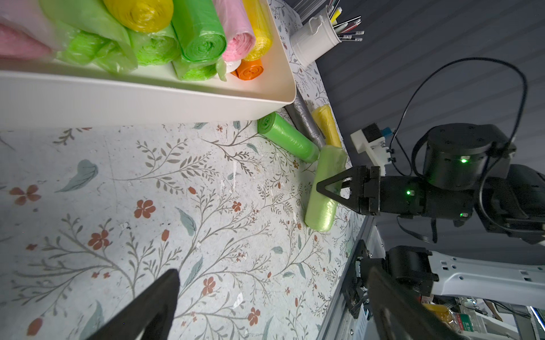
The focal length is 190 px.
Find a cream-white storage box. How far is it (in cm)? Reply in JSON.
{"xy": [147, 100], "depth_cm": 13.8}
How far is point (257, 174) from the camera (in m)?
0.294
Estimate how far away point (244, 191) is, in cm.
26.5
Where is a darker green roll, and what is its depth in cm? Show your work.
Location: (287, 136)
Edges: (281, 147), (295, 128)
Span in the image = sqrt((295 - 281)^2 + (147 - 128)^2) = 24 px
Physical span ≈ 4.0 cm
Depth = focal length * physical span / span in the image = 190 * 4.0 / 24 = 31.7 cm
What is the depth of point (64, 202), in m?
0.135
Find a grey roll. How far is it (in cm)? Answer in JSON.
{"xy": [303, 120], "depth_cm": 40.7}
